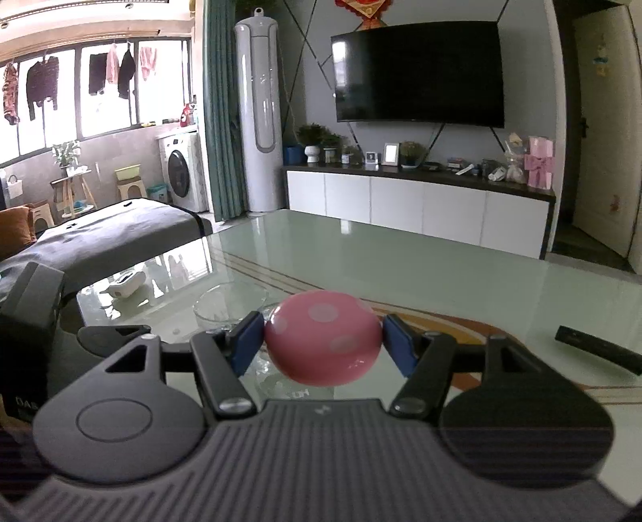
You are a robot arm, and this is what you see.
[INFO] the pink cap width (inches): 2.0
[INFO] the pink cap depth from viewpoint (inches): 4.5
